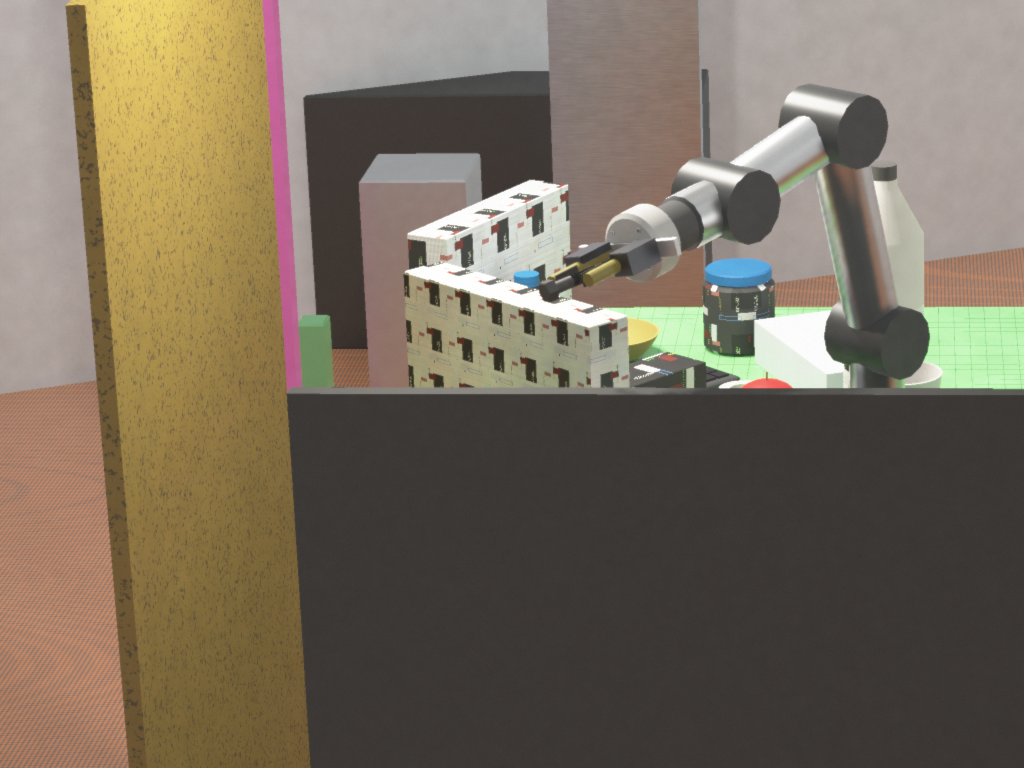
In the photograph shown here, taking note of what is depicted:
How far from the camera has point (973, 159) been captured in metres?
7.197

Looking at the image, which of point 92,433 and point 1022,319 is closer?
point 1022,319

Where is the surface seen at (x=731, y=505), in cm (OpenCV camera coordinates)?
(21.0, 11.6, 305.1)

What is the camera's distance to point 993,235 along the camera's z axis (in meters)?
7.270

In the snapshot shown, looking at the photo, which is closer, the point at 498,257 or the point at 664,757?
the point at 664,757

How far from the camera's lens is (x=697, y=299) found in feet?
20.492

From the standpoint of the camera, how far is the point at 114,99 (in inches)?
128.33

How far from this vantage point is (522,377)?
336.5 centimetres

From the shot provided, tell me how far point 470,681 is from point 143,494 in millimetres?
460

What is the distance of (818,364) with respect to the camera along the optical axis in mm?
3621

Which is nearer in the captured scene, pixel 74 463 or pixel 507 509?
pixel 507 509

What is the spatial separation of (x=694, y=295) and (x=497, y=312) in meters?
2.898

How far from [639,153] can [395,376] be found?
936mm

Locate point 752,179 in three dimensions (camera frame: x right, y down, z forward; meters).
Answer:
(0.233, -0.198, 3.091)

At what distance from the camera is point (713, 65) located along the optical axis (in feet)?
22.666

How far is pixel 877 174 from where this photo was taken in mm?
3432

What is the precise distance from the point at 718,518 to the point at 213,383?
0.866 metres
